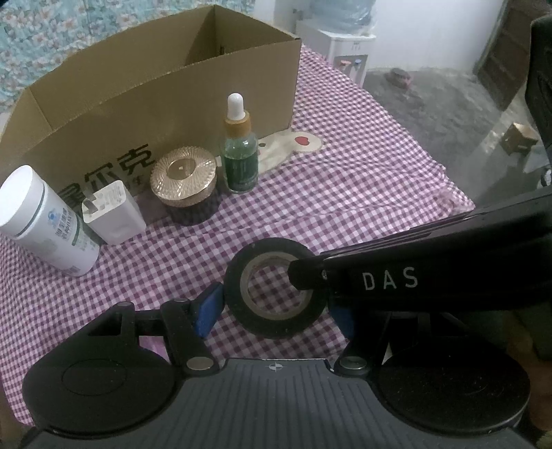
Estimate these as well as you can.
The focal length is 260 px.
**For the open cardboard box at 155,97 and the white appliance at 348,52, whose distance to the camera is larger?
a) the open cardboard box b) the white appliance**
b)

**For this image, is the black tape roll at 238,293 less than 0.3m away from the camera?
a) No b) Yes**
b)

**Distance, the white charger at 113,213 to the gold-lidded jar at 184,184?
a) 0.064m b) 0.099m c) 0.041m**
a)

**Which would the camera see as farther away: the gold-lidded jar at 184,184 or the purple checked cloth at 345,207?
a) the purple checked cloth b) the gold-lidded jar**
a)

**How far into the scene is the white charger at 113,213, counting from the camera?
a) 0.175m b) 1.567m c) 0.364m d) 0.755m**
a)

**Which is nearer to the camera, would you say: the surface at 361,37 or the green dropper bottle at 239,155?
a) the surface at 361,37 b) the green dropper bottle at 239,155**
b)

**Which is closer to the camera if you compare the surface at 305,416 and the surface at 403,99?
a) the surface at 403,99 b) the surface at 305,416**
b)

